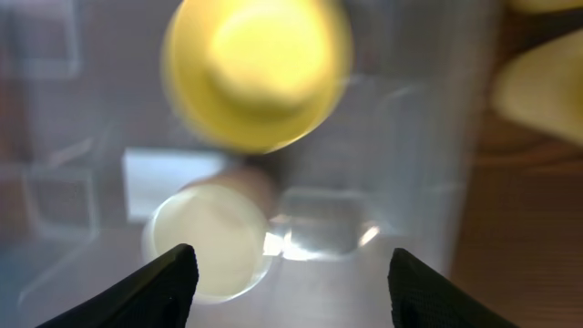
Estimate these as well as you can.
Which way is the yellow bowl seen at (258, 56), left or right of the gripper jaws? left
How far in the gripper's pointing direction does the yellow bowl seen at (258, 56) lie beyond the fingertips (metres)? about 0.18 m
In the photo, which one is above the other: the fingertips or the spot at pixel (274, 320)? the fingertips
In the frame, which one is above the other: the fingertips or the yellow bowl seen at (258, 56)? the yellow bowl seen at (258, 56)
